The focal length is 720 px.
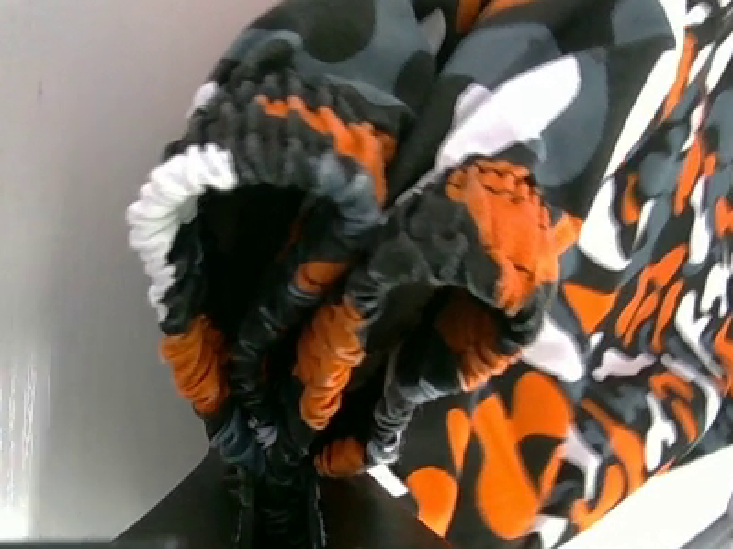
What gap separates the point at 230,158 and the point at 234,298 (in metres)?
0.02

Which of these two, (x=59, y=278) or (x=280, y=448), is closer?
(x=280, y=448)

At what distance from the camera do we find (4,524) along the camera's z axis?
0.17 metres

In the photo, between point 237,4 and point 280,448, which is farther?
point 237,4

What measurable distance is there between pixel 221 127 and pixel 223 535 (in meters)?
0.05

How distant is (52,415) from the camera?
16.8cm

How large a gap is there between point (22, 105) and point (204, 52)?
0.153 ft

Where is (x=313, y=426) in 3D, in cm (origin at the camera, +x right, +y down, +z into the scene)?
(-0.8, 2.0, 9.7)

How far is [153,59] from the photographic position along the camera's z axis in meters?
0.17

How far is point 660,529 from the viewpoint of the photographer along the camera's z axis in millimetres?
614

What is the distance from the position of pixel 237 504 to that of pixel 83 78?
4.15 inches

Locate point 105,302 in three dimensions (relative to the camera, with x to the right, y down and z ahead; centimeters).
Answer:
(-6.4, 0.7, 17.2)

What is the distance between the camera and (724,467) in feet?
2.41

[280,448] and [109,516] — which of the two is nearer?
[280,448]

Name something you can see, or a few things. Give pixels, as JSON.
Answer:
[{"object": "bunched elastic waistband", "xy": [305, 250]}]

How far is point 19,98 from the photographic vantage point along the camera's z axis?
14.5 centimetres

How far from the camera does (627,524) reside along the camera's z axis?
0.53 m

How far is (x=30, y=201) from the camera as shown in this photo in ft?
0.50
